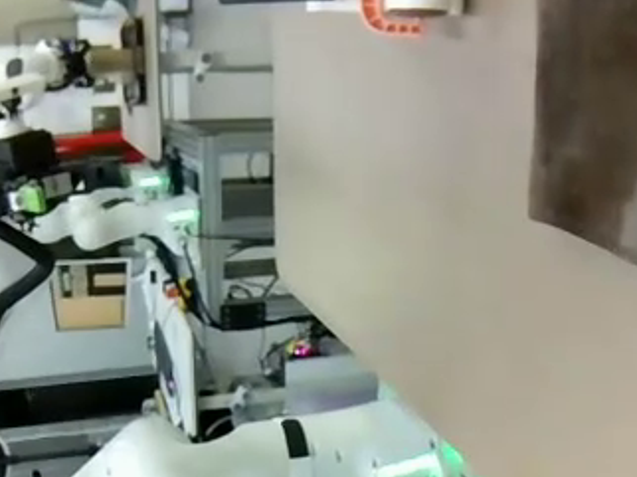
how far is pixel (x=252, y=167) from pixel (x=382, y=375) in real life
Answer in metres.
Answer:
1.847 metres
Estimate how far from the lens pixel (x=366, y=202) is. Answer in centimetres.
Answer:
69.0 centimetres
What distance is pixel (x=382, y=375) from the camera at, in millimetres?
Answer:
676 millimetres
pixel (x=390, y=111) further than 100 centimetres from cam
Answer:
nope
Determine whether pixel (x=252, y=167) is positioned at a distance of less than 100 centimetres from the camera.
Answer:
nope
